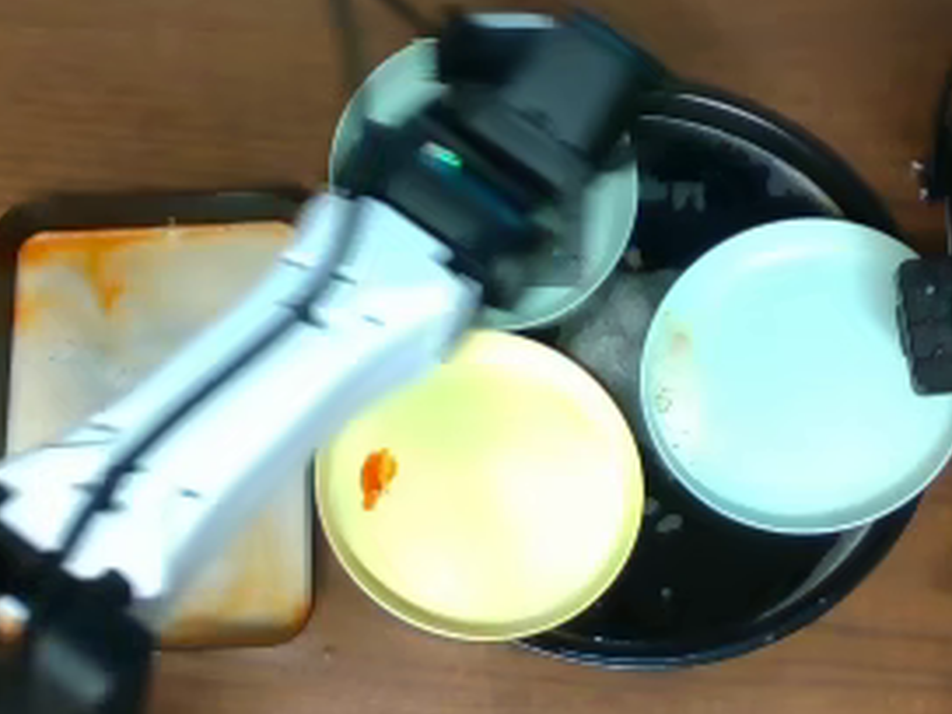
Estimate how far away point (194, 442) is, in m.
0.480
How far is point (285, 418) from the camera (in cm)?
49.6
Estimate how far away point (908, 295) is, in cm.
79.3
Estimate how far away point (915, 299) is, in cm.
79.2
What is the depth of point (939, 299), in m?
0.791
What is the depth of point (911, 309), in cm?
79.1
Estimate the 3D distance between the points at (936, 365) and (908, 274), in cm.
4.7
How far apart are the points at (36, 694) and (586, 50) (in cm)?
32.3
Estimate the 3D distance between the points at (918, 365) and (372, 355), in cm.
36.7
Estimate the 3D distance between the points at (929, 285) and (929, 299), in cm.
0.7
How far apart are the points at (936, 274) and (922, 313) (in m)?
0.021
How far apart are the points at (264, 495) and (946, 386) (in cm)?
41.4
